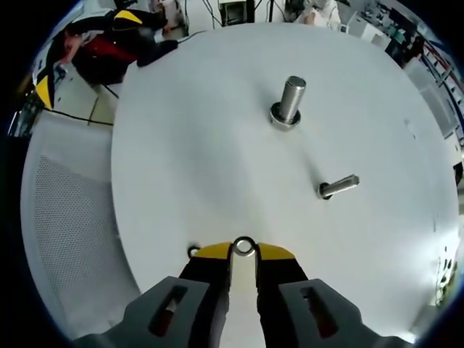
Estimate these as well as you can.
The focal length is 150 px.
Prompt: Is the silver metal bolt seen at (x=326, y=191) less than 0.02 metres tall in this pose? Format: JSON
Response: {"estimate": false}

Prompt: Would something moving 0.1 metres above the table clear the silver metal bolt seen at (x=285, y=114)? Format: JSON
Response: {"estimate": true}

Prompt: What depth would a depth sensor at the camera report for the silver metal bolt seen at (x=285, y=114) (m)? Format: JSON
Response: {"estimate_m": 0.147}

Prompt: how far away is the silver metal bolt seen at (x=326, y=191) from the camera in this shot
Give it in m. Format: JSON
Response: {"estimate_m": 0.136}

